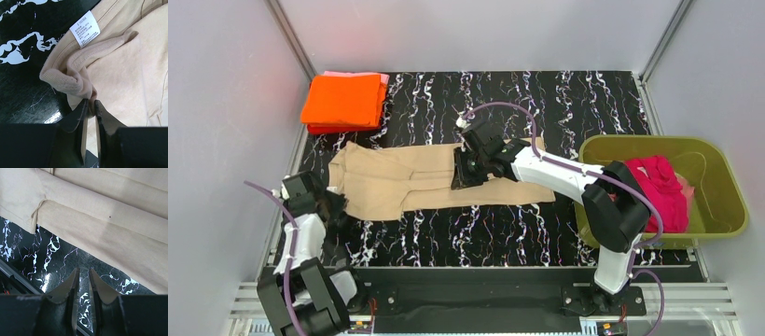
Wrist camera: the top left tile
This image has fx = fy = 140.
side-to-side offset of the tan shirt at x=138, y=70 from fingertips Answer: 6.8 cm to the right
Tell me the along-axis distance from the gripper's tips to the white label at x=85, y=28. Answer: Approx. 6.1 cm
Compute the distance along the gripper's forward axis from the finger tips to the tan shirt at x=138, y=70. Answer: Approx. 6.5 cm
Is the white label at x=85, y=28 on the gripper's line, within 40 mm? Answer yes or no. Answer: No
